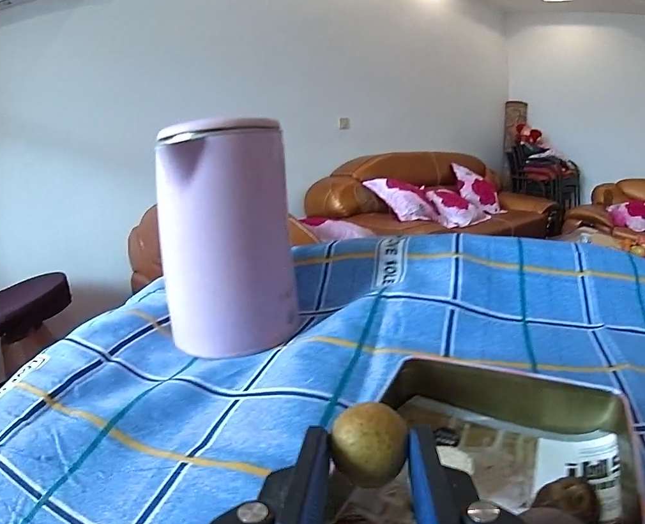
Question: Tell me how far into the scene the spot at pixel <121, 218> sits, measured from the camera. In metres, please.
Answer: Roughly 1.95 meters.

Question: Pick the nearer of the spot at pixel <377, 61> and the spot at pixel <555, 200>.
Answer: The spot at pixel <377, 61>, it seems.

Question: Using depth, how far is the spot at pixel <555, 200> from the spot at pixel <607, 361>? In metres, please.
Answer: I'd say 3.76 meters.

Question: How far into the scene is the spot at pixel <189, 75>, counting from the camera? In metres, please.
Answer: That's 2.03 meters.

